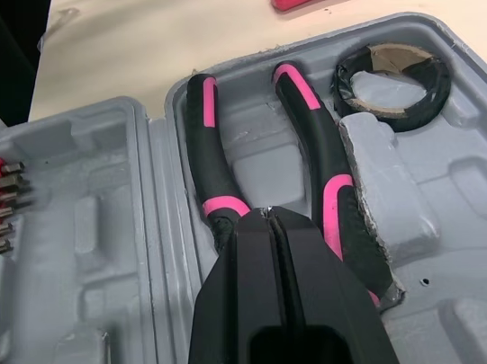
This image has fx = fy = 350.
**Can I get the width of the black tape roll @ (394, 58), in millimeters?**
45

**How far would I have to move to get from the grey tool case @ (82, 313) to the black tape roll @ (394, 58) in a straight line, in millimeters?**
162

